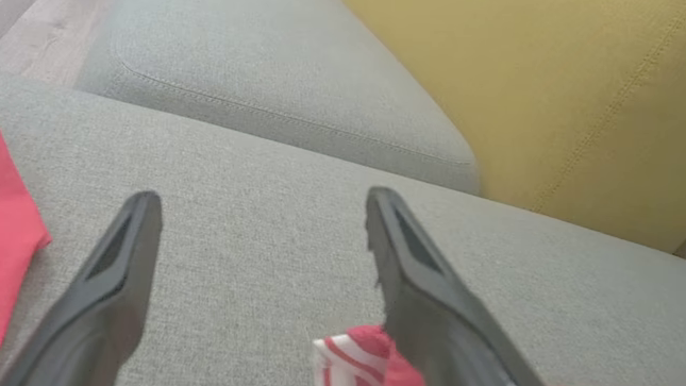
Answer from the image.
For my depth test, please say which of the point at (318, 7) and the yellow backrest at (537, 31) is the farther object.
1: the point at (318, 7)
2: the yellow backrest at (537, 31)
1
Tell me how far into the scene the point at (320, 230) sits, measured from the camera.
1: 3.5 inches
2: 14.0 inches
3: 5.6 inches
4: 8.8 inches
2
in the picture how much farther away the point at (673, 237) is than the point at (322, 373)
1: 50.6 inches
2: 10.9 inches
3: 23.5 inches
3
i need the depth for the point at (640, 202)
1: 30.5 inches
2: 83.1 inches
3: 137.1 inches
4: 50.4 inches
1
Tell me how far into the scene the point at (233, 314) sits, measured from the camera.
1: 15.8 inches
2: 10.3 inches
2
